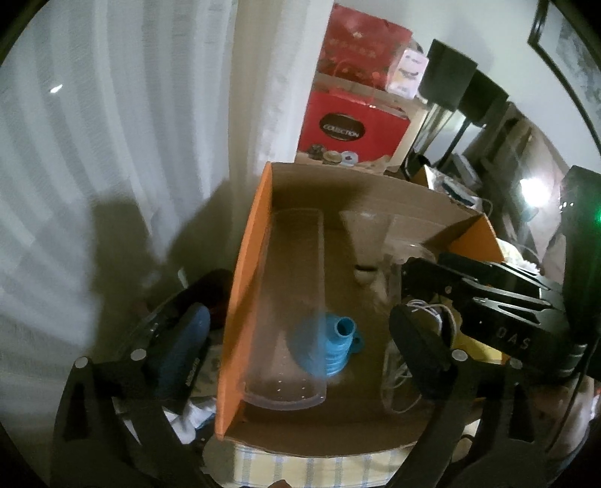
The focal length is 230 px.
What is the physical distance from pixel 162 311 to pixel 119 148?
0.923 ft

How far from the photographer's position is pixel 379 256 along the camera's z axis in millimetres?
285

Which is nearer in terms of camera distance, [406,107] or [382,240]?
[382,240]

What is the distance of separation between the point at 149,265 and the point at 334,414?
0.31 m

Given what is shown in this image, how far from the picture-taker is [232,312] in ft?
0.42

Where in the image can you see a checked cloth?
[312,466]

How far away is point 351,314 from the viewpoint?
23.6 cm

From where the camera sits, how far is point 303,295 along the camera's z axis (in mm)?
238

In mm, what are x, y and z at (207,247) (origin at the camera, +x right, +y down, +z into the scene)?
(-169, 10, 408)

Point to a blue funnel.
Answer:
[334, 349]

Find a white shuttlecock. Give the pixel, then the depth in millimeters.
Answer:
(366, 259), 279 millimeters

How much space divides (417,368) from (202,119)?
10.35 inches

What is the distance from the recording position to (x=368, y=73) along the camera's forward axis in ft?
1.49

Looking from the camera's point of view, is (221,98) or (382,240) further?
(382,240)

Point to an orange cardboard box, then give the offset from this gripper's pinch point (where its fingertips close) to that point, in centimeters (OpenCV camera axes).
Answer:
(244, 270), offset (-3.6, -1.6, 2.2)

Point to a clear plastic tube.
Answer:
(293,300)

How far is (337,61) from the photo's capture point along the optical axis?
43.7 cm

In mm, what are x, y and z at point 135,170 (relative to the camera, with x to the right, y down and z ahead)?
(-176, -77, 195)

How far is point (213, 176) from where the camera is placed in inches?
11.09

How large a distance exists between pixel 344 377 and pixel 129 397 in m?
0.20

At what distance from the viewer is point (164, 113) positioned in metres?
0.17

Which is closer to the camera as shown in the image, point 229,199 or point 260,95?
point 260,95
